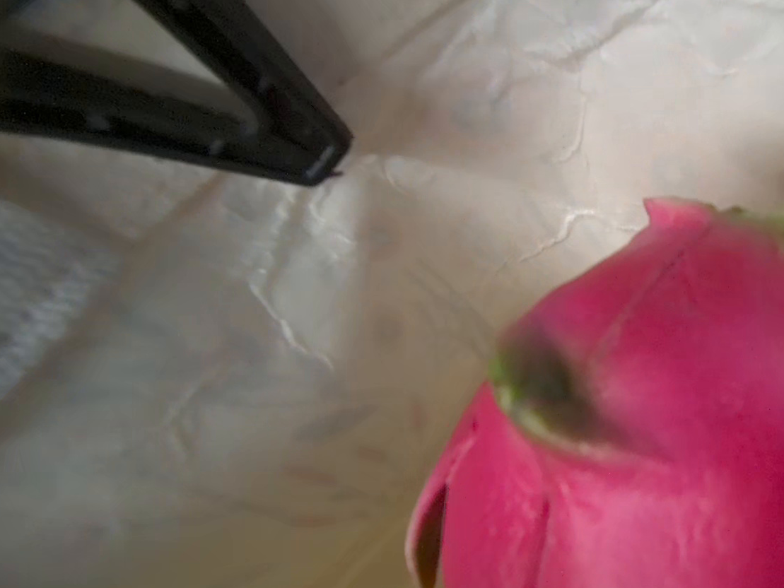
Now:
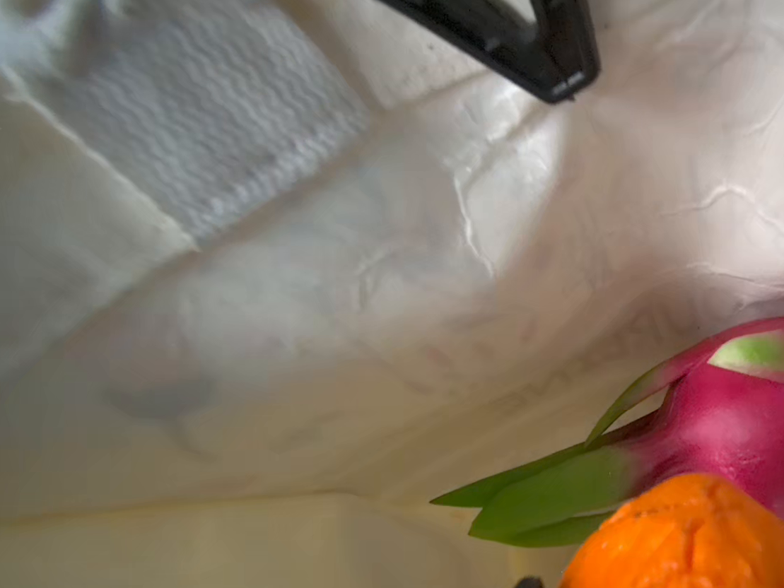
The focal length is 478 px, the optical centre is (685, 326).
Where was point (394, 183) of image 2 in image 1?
[186, 315]
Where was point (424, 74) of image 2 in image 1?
[165, 191]
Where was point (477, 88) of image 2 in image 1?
[233, 185]
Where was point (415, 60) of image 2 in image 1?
[147, 180]
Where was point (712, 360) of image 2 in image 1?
moved
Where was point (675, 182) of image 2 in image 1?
[520, 217]
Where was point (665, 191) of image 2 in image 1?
[514, 229]
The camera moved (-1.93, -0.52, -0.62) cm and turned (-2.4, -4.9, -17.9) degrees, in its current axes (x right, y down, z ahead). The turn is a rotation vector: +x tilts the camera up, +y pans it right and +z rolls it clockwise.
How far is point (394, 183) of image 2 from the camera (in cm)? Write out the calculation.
Match in image 1: (186, 315)
Lens distortion: small, but non-square pixels can throw off triangulation
Depth ≈ 11.0 cm
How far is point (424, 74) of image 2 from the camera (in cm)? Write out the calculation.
Match in image 1: (165, 191)
Lens distortion: small, but non-square pixels can throw off triangulation
Depth ≈ 9.5 cm
